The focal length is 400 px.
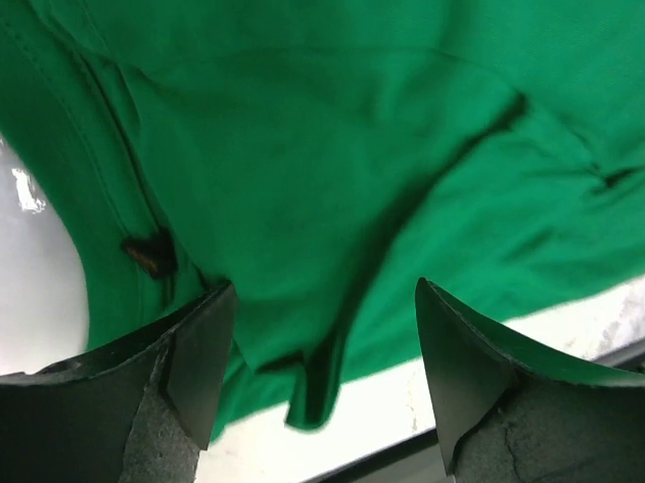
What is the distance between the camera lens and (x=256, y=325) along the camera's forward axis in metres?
0.166

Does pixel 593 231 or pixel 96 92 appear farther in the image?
pixel 593 231

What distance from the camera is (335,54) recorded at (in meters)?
0.123

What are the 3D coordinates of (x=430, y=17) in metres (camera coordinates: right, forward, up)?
(0.036, 0.130, 0.073)

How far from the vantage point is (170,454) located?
0.089 metres

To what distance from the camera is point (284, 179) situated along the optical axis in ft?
0.456

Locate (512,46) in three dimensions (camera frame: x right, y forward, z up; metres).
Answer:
(0.073, 0.152, 0.075)

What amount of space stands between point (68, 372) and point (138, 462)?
2.2 centimetres

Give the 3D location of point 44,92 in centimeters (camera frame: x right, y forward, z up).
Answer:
(-6.7, 9.7, 3.6)

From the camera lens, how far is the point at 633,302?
378 mm

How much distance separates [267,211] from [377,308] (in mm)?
79

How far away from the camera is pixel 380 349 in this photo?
0.215m

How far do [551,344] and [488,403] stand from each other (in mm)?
309

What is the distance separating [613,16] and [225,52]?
0.541 feet

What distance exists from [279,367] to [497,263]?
0.423 feet

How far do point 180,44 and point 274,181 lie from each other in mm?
50

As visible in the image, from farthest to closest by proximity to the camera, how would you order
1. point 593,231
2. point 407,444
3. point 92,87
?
point 407,444 → point 593,231 → point 92,87

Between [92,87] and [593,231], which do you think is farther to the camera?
[593,231]

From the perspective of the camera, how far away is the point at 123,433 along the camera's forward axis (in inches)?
2.73

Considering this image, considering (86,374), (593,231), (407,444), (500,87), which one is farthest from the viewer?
(407,444)

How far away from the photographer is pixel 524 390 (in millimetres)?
67

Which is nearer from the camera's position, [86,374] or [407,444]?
[86,374]

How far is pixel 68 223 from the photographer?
115mm
